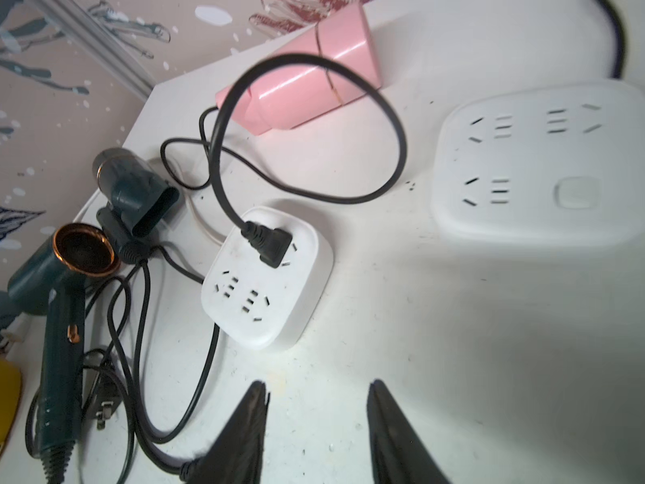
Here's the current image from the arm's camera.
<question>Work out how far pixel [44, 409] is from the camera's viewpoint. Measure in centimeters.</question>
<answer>26.0 cm.</answer>
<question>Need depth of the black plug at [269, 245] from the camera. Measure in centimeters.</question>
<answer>19.5 cm.</answer>
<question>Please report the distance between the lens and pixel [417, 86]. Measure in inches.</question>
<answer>9.8 in.</answer>
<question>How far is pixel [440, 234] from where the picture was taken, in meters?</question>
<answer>0.185 m.</answer>
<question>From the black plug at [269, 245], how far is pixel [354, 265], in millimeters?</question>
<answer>66 mm.</answer>
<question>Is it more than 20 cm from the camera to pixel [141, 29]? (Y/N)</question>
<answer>Y.</answer>
